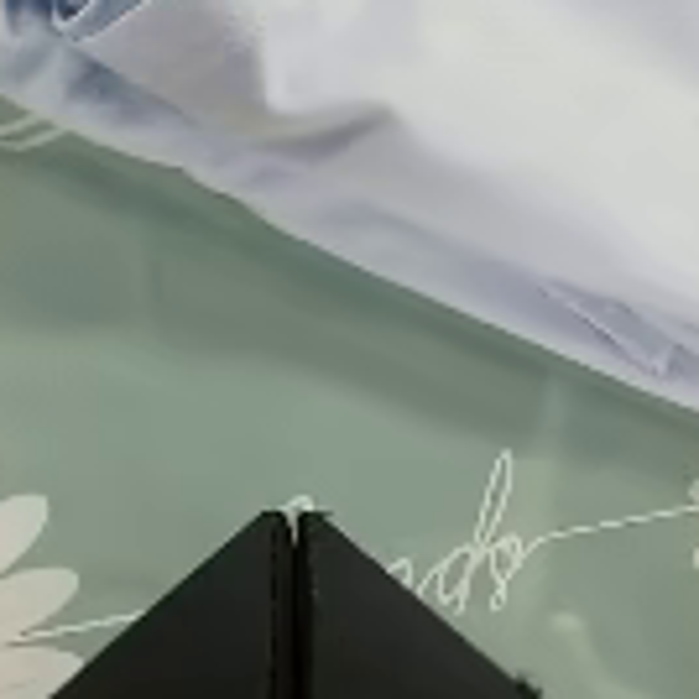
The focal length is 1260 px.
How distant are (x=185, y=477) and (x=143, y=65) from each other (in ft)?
0.319

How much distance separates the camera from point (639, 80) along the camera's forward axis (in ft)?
1.206

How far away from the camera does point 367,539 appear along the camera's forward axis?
327 millimetres

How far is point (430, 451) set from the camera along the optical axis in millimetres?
336

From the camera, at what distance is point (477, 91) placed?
1.103 ft

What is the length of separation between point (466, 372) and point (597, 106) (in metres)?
0.086

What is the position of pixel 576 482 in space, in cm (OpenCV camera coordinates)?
(6.5, 3.8, 36.3)

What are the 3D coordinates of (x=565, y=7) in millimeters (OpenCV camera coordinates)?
(60, -95, 352)

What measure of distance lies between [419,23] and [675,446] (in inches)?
5.90

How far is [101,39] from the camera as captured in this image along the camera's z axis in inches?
11.01

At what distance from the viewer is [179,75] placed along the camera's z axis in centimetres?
29.1

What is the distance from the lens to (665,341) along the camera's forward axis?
14.89 inches

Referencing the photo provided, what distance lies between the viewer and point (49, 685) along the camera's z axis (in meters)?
0.286

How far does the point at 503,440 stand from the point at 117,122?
138 millimetres

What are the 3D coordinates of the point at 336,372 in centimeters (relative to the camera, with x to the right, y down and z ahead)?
(-0.3, 0.6, 32.0)

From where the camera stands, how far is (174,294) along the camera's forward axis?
0.296 m

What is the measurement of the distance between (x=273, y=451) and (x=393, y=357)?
0.042 metres

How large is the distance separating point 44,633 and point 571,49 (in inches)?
8.30
